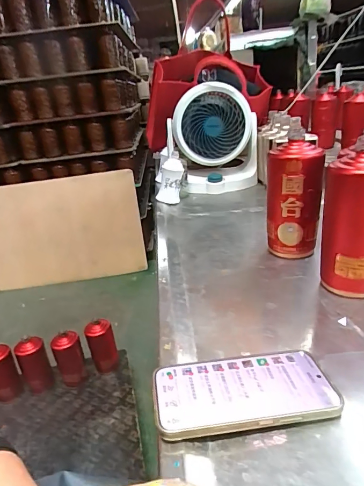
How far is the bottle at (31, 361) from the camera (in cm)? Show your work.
Endpoints: (25, 337), (43, 391)
Physical size ≈ 17.1 cm
Size in the image = sqrt((43 - 25)^2 + (391 - 337)^2) = 57 px
Focal length ≈ 360 px
Depth = focal length * physical size / size in the image = 360 * 17.1 / 57 = 108.0 cm
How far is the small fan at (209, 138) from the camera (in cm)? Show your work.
Endpoints: (214, 82), (214, 194)
Physical size ≈ 29.4 cm
Size in the image = 194 - 82 = 112 px
Depth = focal length * physical size / size in the image = 360 * 29.4 / 112 = 94.5 cm
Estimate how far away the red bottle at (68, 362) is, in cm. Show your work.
Endpoints: (62, 332), (76, 386)
Physical size ≈ 17.0 cm
Size in the image = sqrt((76 - 62)^2 + (386 - 332)^2) = 56 px
Depth = focal length * physical size / size in the image = 360 * 17.0 / 56 = 109.3 cm
